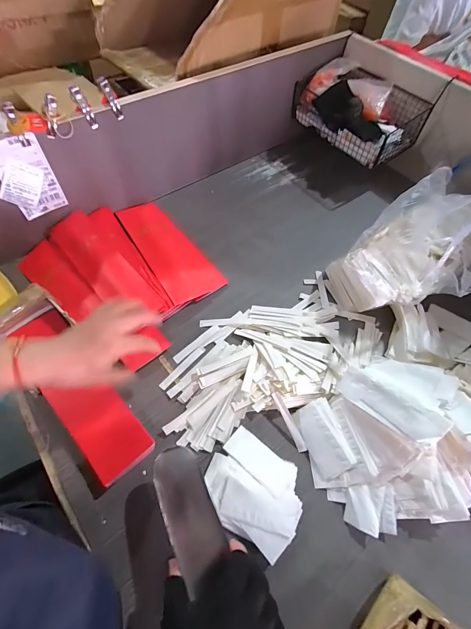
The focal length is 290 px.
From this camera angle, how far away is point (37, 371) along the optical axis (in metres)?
0.315

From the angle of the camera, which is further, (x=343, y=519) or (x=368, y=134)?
(x=368, y=134)

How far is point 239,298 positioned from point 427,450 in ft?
1.173

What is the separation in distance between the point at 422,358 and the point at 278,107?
0.648m

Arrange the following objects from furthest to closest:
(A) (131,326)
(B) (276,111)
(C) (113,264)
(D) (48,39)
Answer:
(D) (48,39)
(B) (276,111)
(C) (113,264)
(A) (131,326)

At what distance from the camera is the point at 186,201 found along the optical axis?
26.21 inches

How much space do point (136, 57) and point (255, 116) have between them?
0.398 metres

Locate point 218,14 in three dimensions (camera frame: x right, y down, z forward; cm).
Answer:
(-3.2, -55.0, 53.9)

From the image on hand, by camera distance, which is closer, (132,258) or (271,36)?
(132,258)

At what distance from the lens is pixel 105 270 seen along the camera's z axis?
507 millimetres

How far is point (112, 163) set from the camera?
611 mm

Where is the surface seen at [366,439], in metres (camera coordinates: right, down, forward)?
(0.179, 0.171, 0.402)

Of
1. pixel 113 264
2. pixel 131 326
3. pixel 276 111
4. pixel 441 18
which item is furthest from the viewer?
pixel 441 18

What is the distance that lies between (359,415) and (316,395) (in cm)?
6.4

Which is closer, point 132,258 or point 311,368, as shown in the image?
point 311,368

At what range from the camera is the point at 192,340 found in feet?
1.653

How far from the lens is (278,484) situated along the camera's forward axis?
39.4 cm

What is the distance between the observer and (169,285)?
530 mm

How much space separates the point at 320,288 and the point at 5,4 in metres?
1.092

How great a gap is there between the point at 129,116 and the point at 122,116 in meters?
0.015

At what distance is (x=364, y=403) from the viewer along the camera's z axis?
40.9 centimetres

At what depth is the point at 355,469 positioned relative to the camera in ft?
1.299

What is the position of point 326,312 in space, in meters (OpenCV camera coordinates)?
(0.165, -0.003, 0.531)
